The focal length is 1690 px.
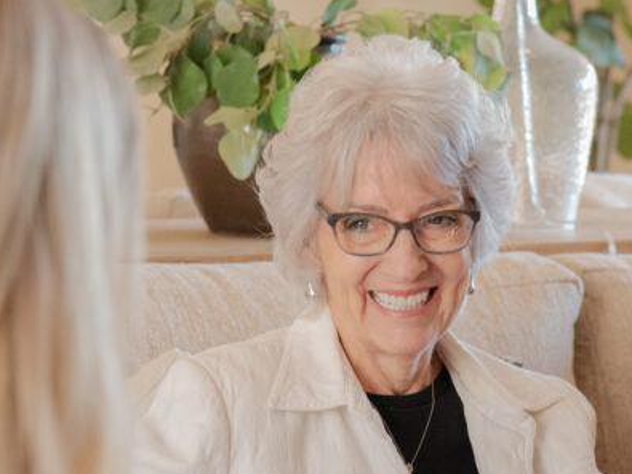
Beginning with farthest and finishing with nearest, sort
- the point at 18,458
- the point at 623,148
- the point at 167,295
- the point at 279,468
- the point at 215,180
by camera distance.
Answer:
the point at 623,148 → the point at 215,180 → the point at 167,295 → the point at 279,468 → the point at 18,458

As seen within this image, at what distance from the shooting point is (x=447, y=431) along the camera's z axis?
5.70ft

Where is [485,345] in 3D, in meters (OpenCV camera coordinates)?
(0.20, 0.13, 2.01)

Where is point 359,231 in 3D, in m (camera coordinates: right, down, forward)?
(0.04, -0.01, 1.72)

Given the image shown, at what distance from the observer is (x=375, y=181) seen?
172 centimetres

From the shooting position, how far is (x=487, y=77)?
2363 mm

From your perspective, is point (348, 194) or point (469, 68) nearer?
point (348, 194)

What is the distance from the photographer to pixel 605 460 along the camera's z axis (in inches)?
82.0

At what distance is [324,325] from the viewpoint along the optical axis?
172 centimetres

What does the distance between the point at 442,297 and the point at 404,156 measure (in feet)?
0.49

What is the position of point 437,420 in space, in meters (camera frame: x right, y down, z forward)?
(0.13, 0.19, 1.75)

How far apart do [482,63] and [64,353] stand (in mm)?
1673

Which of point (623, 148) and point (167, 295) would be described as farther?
point (623, 148)

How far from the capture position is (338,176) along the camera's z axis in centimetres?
173

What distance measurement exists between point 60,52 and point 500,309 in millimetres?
1303

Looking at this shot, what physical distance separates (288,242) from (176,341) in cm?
19

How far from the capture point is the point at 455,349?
1800 mm

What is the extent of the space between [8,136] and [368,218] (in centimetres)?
99

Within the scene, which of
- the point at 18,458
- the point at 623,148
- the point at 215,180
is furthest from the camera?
the point at 623,148

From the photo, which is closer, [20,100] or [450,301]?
[20,100]

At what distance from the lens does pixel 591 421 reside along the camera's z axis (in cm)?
181

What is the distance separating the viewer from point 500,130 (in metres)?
1.81

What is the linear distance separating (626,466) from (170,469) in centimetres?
75
